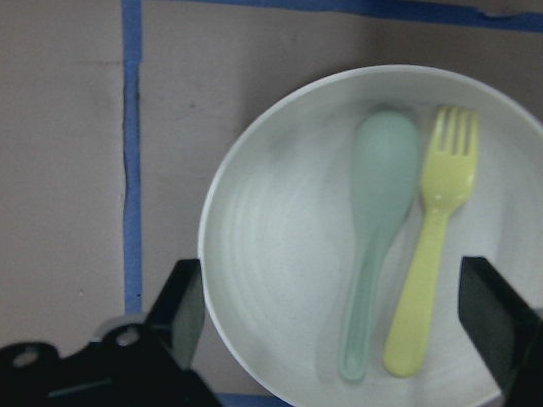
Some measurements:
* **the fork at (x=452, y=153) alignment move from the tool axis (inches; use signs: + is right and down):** (2.6, -1.0)
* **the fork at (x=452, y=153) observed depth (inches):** 9.5
